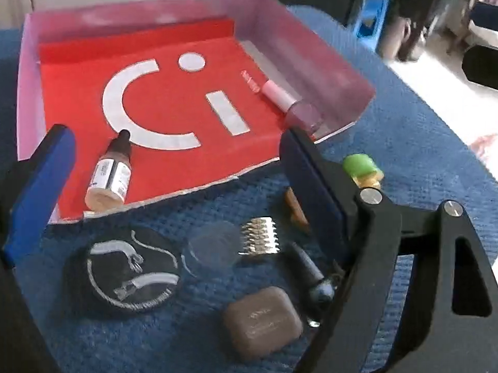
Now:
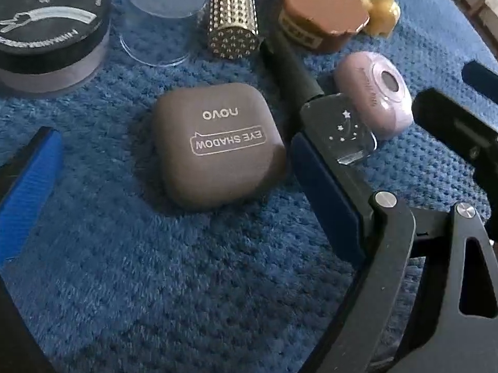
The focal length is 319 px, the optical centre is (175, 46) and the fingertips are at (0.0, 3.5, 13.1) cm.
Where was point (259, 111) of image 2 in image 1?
[284, 305]
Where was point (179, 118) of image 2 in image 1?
[237, 320]
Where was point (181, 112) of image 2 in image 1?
[237, 316]
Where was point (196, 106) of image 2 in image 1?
[245, 311]
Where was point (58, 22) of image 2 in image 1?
[155, 286]
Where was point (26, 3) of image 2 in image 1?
[126, 274]
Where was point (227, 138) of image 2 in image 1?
[267, 325]
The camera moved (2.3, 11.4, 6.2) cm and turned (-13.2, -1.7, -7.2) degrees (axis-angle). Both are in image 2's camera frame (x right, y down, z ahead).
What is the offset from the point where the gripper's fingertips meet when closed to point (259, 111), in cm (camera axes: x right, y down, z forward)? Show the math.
Match in image 1: (284, 305)
Lens distortion: too large to triangulate
Depth by eye: about 12.1 cm
Right of the camera: about 3.3 cm
Down from the camera: about 2.6 cm
From the fingertips = (right, down, depth) - fingertips = (3.3, 2.6, 12.1) - (0.0, 3.5, 13.1) = (3.3, -0.9, -1.0) cm
Is that point where the fingertips would close? maybe
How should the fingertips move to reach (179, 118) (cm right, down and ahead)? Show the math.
Match in image 1: (237, 320)
Lens distortion: too large to triangulate
Depth by eye: about 11.4 cm
Right of the camera = (x - centre x) * depth / focal length = (179 - 175) * 11.4 / 319 = 0.1 cm
Down from the camera = (y - centre y) * depth / focal length = (118 - 46) * 11.4 / 319 = 2.6 cm
From the fingertips = (right, down, depth) - fingertips = (0.1, 2.6, 11.4) - (0.0, 3.5, 13.1) = (0.1, -0.9, -1.7) cm
Is that point where the fingertips would close? maybe
